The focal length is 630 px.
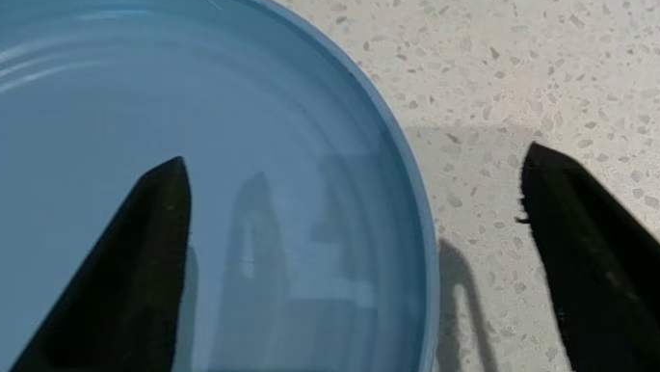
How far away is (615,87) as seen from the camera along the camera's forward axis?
203 millimetres

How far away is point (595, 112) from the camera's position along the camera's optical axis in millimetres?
199

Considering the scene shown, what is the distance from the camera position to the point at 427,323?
15.1 cm

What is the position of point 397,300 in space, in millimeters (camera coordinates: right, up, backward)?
(18, -31, -168)

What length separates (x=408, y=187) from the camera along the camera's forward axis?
16.7 cm

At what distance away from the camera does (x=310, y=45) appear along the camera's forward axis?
0.630 feet

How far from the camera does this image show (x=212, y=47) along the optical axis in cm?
21.3

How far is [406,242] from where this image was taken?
0.170 meters

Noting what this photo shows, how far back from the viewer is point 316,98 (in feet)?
0.646

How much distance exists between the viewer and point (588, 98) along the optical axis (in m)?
0.202
